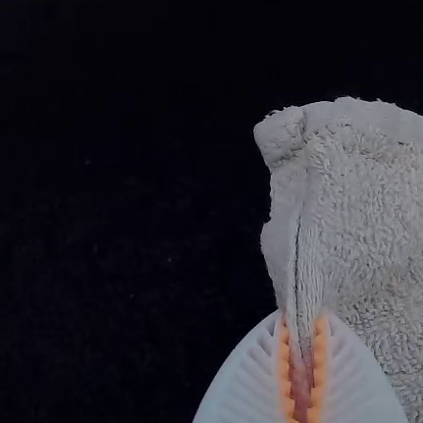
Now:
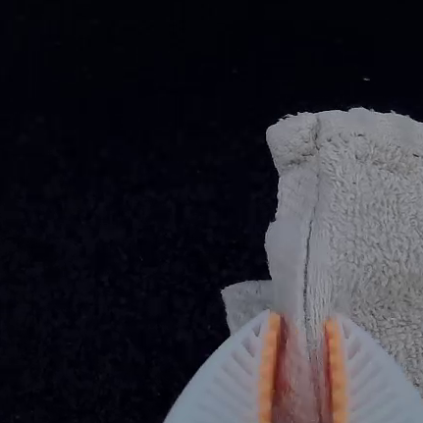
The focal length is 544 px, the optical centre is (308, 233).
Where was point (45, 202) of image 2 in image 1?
out of view
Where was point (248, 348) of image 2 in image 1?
moved
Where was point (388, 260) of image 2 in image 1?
moved
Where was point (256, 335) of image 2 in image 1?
moved
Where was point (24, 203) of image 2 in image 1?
out of view
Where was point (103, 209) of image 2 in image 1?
out of view
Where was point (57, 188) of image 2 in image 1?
out of view
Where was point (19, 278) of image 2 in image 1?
out of view
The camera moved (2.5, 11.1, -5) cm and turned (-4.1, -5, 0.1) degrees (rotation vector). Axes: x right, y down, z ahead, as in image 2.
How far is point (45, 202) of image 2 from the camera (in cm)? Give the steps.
In image 1: out of view, so can't triangulate
Depth by eye ≈ 19.1 cm
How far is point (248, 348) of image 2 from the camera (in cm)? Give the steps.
In image 1: it moved, so can't triangulate
Depth by eye ≈ 11.4 cm
